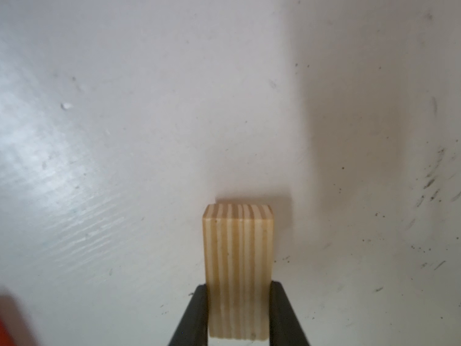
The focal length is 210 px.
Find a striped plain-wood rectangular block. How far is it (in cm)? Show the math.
Position in the image: (238, 226)
Endpoints: (205, 271), (271, 272)
Apparent size = √((271 − 205)² + (272 − 271)²) = 66 px
Actual size ≈ 2.9 cm
Depth = focal length × actual size ÷ apparent size = 210 × 2.9 ÷ 66 = 9.2 cm
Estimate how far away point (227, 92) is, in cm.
9.4
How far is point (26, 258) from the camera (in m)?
0.095
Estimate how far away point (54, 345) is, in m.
0.117
